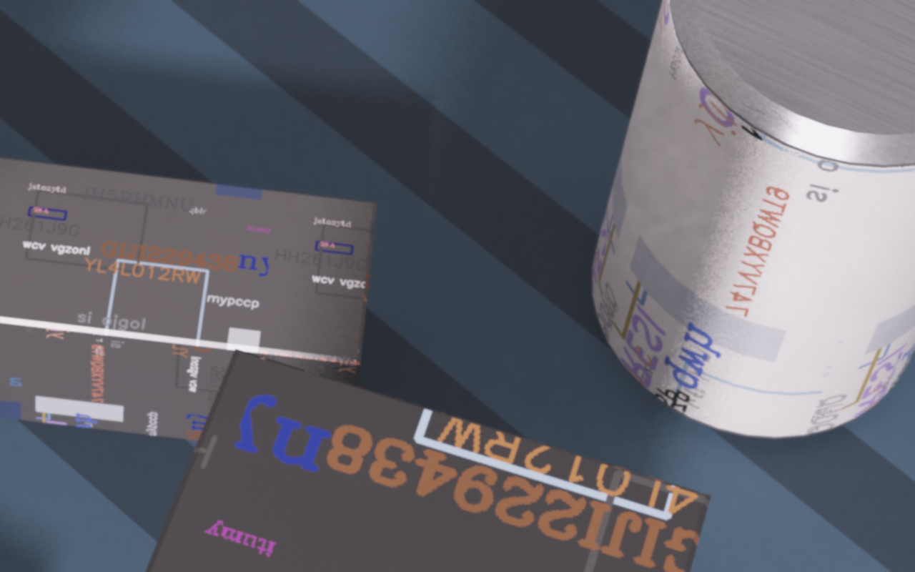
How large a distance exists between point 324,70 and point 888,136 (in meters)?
0.175

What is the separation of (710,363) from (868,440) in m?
0.049

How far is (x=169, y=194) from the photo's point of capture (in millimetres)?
605

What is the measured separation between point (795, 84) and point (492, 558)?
186 millimetres

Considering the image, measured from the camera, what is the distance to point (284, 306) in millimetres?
593

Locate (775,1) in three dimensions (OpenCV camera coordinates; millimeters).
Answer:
(61, -55, 559)

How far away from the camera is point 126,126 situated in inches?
26.04

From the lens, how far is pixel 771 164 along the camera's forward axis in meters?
0.552

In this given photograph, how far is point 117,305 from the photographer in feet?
1.930

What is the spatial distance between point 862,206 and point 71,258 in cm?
16.1

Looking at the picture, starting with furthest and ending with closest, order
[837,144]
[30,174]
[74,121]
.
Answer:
[74,121] > [30,174] > [837,144]

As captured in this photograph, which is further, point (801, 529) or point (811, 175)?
point (801, 529)

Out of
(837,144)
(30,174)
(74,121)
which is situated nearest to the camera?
(837,144)

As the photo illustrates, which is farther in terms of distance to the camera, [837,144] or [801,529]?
[801,529]

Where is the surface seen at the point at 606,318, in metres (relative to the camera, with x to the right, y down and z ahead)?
(0.033, 0.007, 0.635)

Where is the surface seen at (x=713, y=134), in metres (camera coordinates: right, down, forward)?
(0.049, -0.029, 0.558)

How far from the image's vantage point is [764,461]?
631 mm

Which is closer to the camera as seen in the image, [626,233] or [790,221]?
[790,221]

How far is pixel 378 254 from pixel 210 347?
0.074 metres

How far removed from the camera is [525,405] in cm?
63.2

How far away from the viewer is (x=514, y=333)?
2.107ft

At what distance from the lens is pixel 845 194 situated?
553 millimetres
